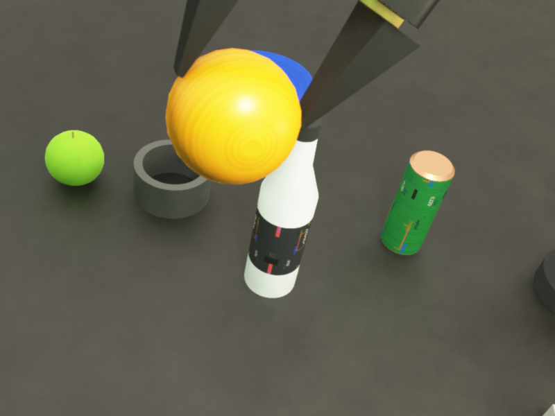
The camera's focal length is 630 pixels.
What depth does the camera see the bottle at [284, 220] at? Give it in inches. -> about 25.0 in
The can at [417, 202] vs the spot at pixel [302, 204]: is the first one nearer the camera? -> no
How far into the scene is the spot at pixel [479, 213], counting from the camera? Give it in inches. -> about 34.8 in
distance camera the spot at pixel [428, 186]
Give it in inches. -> about 28.2 in
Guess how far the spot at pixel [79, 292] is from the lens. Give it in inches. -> about 26.9 in
